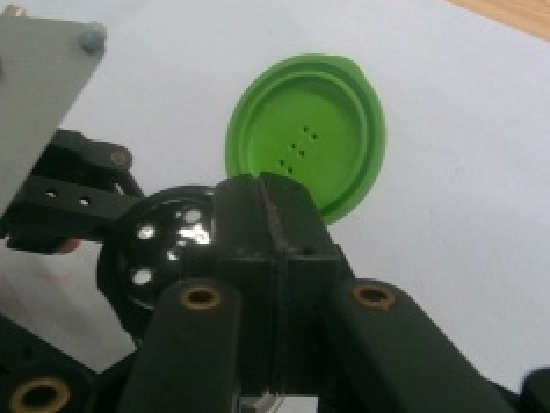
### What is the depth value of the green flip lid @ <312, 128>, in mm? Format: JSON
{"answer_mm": 123}

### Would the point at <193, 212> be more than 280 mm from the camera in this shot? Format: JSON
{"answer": false}

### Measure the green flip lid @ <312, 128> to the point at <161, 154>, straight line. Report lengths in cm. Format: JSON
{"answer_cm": 16.0}

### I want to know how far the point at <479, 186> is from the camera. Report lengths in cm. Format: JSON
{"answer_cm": 24.3}

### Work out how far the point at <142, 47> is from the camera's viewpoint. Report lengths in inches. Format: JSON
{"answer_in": 12.5}

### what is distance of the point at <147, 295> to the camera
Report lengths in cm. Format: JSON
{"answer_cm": 11.0}

